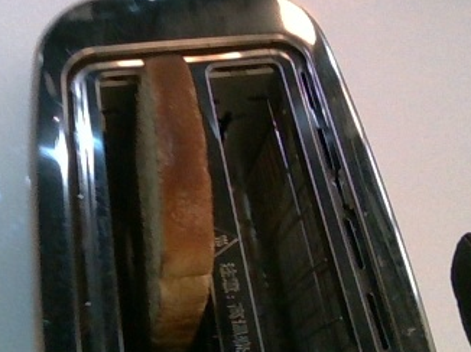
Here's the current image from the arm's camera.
**side-to-side offset of the bread at x=174, y=179 from fingertips
Roughly is fine.**
Left by 6 mm

**What's the remaining forward stroke to the bread at x=174, y=179?
Options: 24 mm | 99 mm | 49 mm**
99 mm

